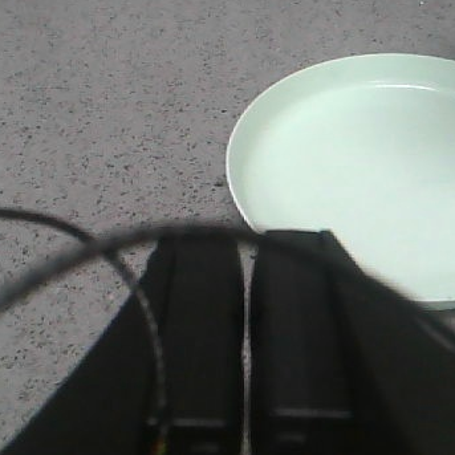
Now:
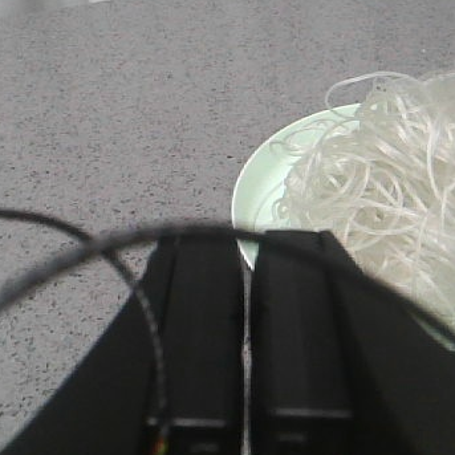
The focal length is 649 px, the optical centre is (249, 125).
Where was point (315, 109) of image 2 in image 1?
[310, 62]
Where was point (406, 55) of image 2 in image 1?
[403, 7]
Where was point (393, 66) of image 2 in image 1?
[390, 19]
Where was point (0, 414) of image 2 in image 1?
out of view
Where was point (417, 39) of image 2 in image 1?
out of view
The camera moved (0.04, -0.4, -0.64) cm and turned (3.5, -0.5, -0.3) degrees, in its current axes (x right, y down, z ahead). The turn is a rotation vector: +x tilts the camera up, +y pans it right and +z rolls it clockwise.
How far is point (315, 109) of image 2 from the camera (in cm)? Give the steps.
Match in image 1: (310, 62)
Lens distortion: small
Corrected for the turn = (310, 62) rotated by (-3.5, 0.5, 0.3) degrees = (316, 102)
Shift in y = 102 − 109 = -7 px, too small to triangulate
Estimated depth ≈ 45.3 cm
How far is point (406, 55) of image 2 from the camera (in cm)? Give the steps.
Match in image 1: (403, 7)
Lens distortion: small
Corrected for the turn = (403, 7) rotated by (-3.5, 0.5, 0.3) degrees = (408, 48)
Shift in y = 48 − 55 = -7 px, too small to triangulate
Estimated depth ≈ 50.3 cm
